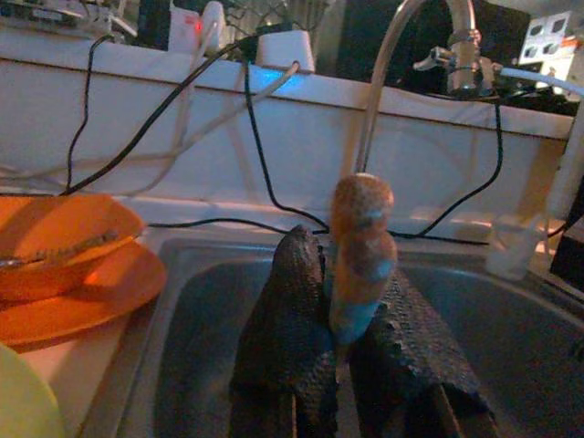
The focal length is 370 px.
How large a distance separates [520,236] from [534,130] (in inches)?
7.57

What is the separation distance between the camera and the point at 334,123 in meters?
0.528

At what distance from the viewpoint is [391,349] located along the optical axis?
0.197 feet

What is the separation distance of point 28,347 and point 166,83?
33.4 cm

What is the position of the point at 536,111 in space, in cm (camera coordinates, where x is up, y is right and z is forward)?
(17.0, 37.9, 57.9)

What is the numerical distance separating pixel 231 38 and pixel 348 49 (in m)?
0.195

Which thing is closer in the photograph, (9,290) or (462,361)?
(462,361)

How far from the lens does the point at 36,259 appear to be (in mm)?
285

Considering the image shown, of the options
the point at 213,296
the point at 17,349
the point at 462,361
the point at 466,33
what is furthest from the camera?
the point at 213,296

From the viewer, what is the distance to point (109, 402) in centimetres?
23.3

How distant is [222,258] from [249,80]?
23.0cm

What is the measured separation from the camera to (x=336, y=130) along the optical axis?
53.2 centimetres

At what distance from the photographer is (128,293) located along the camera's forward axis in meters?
0.345

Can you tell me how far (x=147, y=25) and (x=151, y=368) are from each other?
45.3 cm

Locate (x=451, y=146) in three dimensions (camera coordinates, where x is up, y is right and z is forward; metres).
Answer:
(0.115, 0.246, 0.582)

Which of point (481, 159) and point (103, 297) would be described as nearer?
point (103, 297)

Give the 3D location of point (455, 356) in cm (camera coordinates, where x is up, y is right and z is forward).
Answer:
(-2.3, 2.7, 6.2)

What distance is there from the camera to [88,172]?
484 millimetres

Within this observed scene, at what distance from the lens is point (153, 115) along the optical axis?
0.420 metres

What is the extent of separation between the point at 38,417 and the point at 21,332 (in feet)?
0.342

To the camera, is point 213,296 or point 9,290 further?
point 213,296

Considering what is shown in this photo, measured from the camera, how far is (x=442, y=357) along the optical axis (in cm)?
6.0

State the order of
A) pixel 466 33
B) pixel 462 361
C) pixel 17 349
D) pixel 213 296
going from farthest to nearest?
pixel 213 296 > pixel 466 33 > pixel 17 349 > pixel 462 361
